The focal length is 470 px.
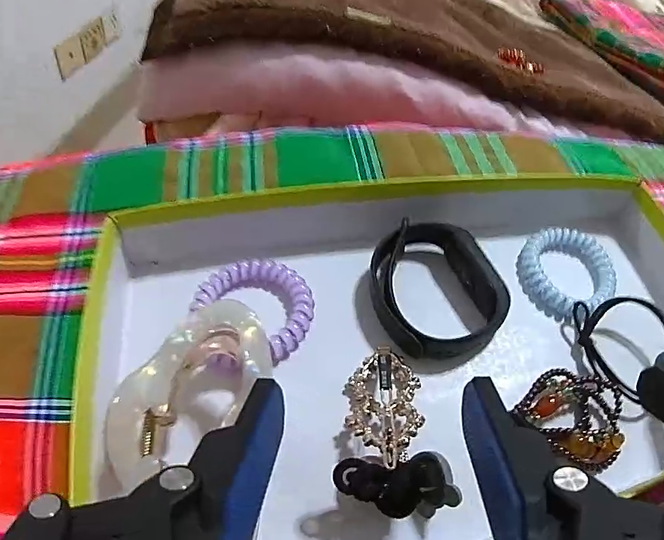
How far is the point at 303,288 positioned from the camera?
0.650 feet

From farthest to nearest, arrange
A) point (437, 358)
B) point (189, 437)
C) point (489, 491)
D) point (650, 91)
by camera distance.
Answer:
point (650, 91)
point (437, 358)
point (189, 437)
point (489, 491)

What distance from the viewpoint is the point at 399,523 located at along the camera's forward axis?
0.474ft

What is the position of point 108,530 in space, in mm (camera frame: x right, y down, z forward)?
(-41, 46, 66)

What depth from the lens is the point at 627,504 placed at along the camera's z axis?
63mm

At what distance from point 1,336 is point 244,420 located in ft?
0.530

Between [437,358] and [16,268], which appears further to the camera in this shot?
[16,268]

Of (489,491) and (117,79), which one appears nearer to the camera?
(489,491)

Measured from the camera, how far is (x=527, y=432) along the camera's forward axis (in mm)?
87

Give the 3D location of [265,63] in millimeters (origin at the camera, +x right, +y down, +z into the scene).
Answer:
(-60, -177, 372)

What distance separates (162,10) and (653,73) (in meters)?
0.587

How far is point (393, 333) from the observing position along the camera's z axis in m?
0.184

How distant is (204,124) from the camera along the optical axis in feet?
1.391

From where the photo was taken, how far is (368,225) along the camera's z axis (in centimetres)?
21.6

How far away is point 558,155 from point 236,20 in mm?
295

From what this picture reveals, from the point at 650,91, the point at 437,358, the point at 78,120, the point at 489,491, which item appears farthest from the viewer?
the point at 78,120

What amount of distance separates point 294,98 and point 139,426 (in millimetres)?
321

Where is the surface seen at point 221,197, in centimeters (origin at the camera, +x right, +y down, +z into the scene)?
(-4.8, -3.1, 19.6)

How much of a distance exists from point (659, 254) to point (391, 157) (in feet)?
0.537

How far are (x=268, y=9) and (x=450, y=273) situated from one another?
30.5 cm

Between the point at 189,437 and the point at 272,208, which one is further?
the point at 272,208

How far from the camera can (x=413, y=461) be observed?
5.25 inches

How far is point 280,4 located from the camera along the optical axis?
370 millimetres
